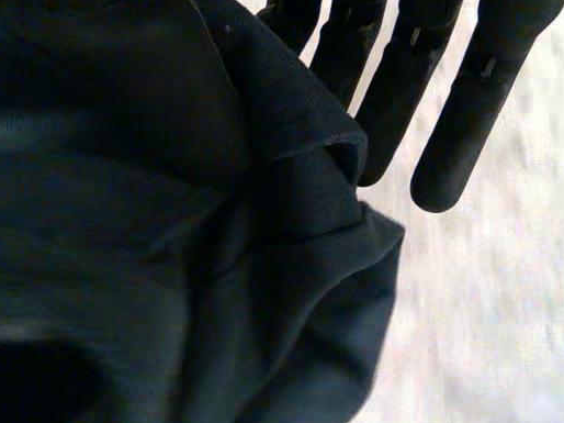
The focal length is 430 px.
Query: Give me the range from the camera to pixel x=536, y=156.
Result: Its depth is about 18.3 in.
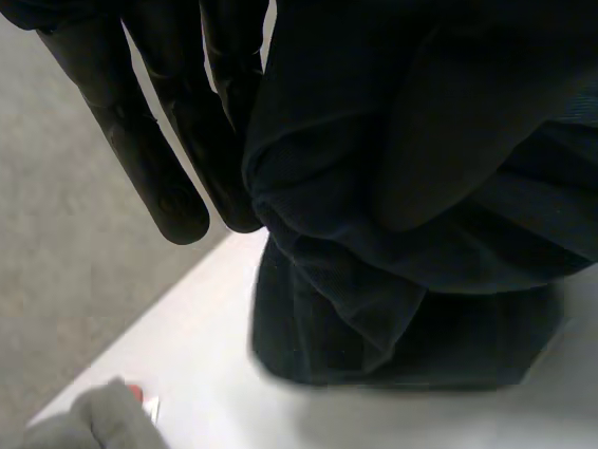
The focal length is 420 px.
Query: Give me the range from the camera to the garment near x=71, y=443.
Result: Its depth is about 12.8 in.
